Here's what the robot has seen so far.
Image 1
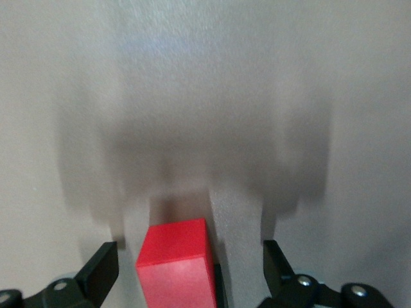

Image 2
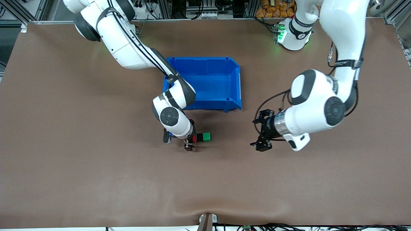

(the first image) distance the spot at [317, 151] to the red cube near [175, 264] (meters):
0.099
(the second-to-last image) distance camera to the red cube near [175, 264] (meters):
0.118
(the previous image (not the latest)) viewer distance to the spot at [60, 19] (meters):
0.122
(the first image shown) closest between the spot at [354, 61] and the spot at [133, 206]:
spot at [354, 61]
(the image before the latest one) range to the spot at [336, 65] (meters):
0.130
